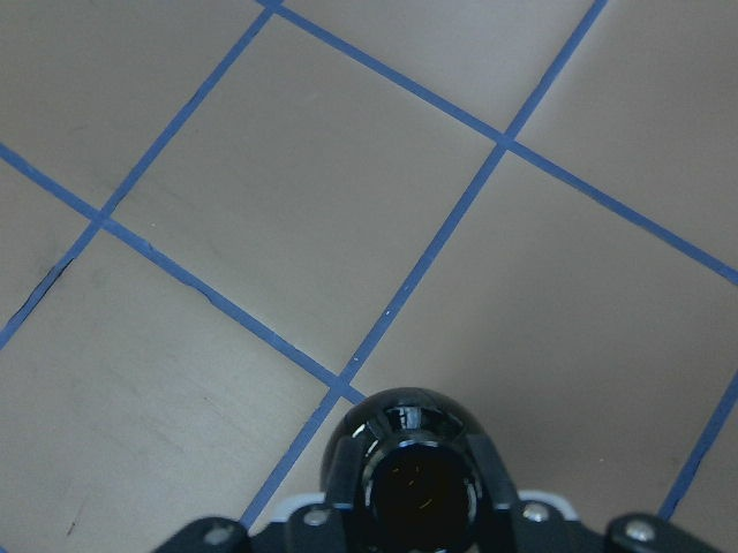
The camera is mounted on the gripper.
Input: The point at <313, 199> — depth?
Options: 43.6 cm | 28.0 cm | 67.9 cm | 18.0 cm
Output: 43.6 cm
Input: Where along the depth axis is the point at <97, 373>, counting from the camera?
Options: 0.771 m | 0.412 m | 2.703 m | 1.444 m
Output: 0.412 m
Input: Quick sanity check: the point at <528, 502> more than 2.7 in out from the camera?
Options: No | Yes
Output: Yes
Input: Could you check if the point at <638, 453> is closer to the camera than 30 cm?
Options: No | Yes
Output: No
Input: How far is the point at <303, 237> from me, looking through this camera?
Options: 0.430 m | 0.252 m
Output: 0.430 m
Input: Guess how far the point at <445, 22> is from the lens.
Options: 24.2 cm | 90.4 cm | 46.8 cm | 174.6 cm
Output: 46.8 cm
